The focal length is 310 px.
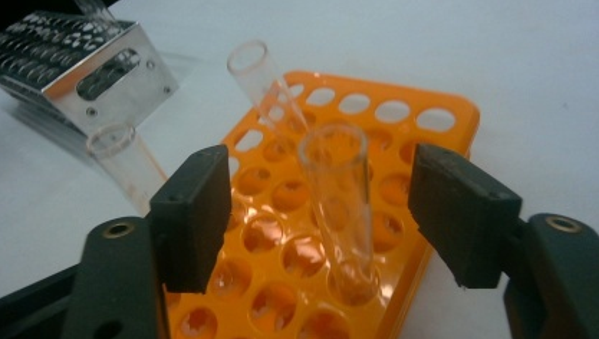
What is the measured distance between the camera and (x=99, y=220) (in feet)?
0.79

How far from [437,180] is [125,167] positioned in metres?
0.09

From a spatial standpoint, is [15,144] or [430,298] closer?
[430,298]

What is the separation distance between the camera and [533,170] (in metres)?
0.18

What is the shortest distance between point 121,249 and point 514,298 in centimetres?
8.1

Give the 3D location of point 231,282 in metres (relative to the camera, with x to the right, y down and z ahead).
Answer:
(-0.028, 0.047, 0.129)

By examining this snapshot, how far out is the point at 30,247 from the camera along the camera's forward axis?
0.24 meters

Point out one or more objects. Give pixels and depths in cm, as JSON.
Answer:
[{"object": "tube", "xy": [339, 206], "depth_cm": 7.8}, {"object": "orange rack", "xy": [438, 111], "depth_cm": 17.4}]

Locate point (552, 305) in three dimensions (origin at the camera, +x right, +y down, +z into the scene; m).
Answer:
(0.042, 0.022, 0.051)

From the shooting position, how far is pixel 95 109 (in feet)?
0.90

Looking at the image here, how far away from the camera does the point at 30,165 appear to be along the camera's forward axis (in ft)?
1.03

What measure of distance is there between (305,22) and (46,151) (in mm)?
310

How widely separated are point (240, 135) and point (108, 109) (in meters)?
0.18

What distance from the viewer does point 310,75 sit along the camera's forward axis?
0.20 m

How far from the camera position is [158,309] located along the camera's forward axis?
5.2 cm

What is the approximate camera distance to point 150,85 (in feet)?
1.01

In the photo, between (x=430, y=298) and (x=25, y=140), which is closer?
(x=430, y=298)

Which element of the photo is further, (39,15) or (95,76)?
(39,15)
